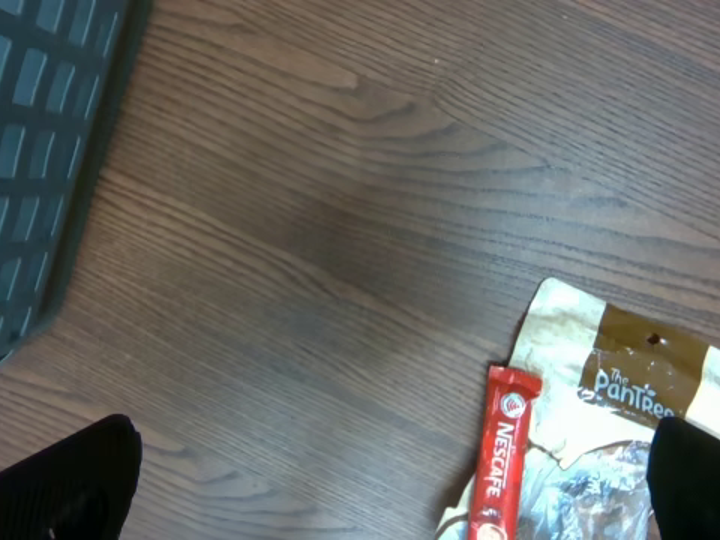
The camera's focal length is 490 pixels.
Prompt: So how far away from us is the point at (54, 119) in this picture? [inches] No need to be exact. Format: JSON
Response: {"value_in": 10}

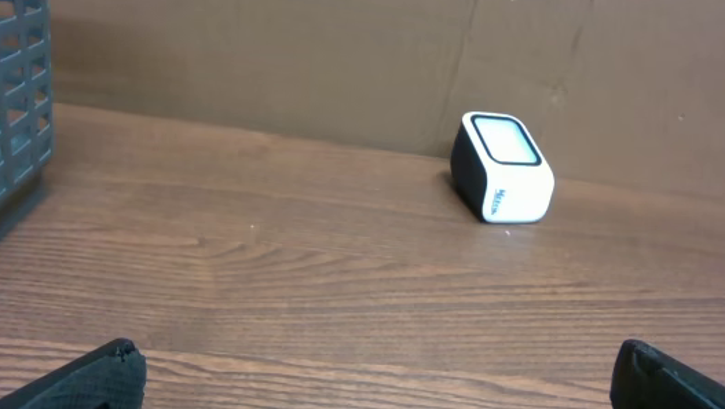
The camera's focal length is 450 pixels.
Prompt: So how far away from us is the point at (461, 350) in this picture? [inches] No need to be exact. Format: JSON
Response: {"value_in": 13}

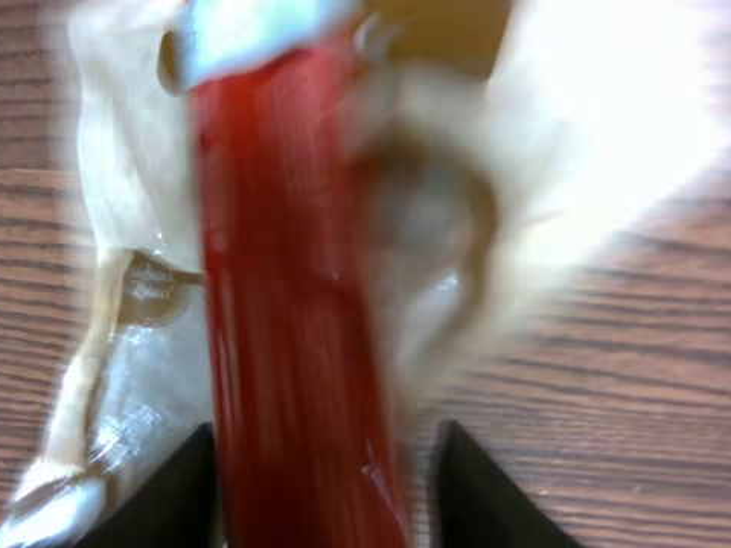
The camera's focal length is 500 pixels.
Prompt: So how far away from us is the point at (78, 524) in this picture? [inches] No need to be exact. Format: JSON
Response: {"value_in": 6}

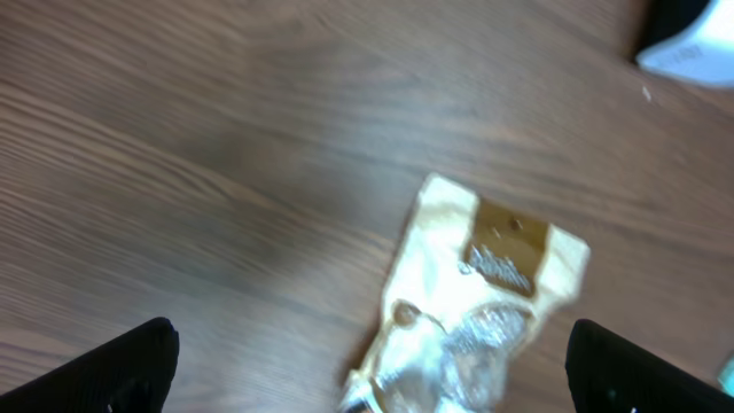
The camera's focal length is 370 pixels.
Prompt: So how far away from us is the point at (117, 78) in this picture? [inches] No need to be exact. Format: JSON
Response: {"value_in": 10}

